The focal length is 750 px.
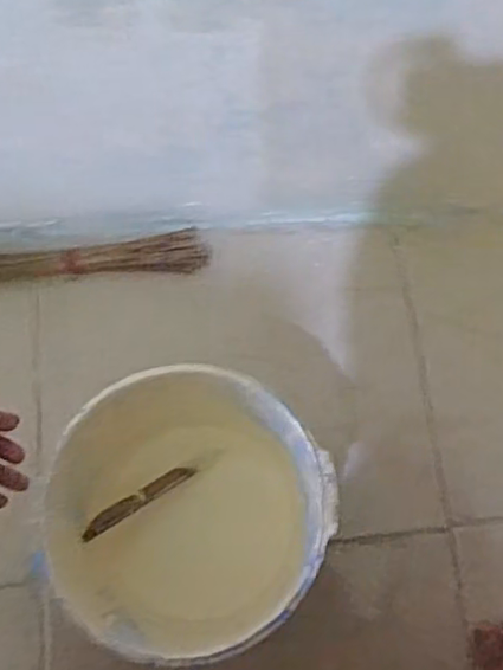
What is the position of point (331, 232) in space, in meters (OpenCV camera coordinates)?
(0.086, -0.110, 0.794)

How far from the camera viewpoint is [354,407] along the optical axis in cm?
76.7

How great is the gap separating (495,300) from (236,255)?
0.926 ft

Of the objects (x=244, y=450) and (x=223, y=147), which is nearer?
(x=223, y=147)

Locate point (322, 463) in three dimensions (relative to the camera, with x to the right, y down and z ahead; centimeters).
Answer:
(5.3, 9.6, 56.0)

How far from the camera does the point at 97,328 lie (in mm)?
778

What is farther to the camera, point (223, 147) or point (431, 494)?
point (431, 494)

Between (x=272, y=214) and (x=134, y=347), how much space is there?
0.203 metres

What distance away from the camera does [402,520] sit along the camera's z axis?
29.19 inches

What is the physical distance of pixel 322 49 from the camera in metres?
0.558

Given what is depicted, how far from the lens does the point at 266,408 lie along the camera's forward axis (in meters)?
0.576

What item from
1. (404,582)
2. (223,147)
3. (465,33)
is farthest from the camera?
(404,582)

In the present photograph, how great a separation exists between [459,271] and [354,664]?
1.357 ft

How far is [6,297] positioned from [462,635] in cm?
56.7

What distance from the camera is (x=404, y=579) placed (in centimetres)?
73.4

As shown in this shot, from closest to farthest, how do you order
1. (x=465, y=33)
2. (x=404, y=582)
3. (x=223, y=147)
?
(x=465, y=33)
(x=223, y=147)
(x=404, y=582)

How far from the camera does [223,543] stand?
710mm

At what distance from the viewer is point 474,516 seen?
2.406ft

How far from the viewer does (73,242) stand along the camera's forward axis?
0.830m

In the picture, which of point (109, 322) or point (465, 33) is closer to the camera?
point (465, 33)

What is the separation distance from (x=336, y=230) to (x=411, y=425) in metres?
0.220

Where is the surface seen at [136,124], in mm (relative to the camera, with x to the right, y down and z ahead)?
(-100, -184, 657)

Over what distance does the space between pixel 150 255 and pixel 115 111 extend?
0.179 m
